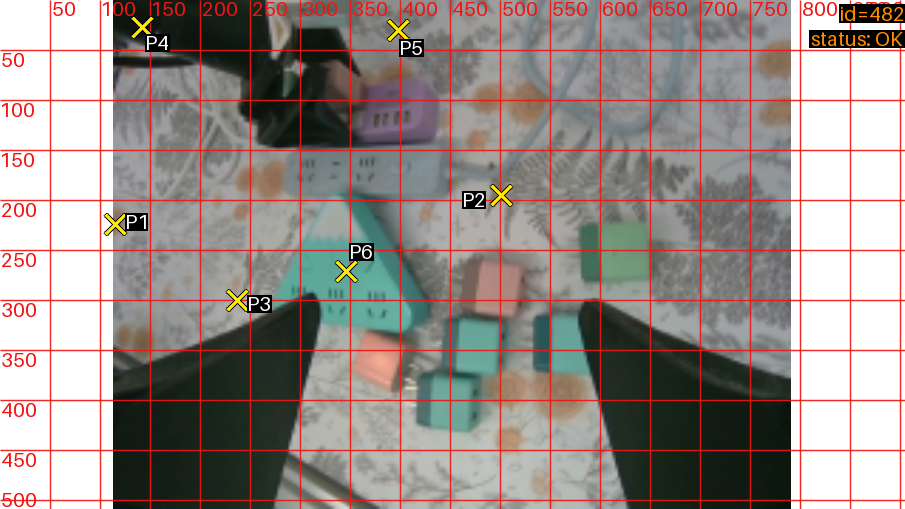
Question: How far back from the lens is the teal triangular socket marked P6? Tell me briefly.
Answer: Somewhere near 360 mm.

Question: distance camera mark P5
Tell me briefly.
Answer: Estimated at 425 mm.

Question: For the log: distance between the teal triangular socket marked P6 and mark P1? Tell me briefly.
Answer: 428 mm or so.

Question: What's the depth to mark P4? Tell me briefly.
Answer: About 251 mm.

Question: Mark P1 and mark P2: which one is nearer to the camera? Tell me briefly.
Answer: Mark P2.

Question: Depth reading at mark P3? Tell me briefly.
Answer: Maybe 457 mm.

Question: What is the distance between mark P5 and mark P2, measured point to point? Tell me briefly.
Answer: Around 215 mm, point to point.

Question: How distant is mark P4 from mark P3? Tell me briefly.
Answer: Approximately 284 mm.

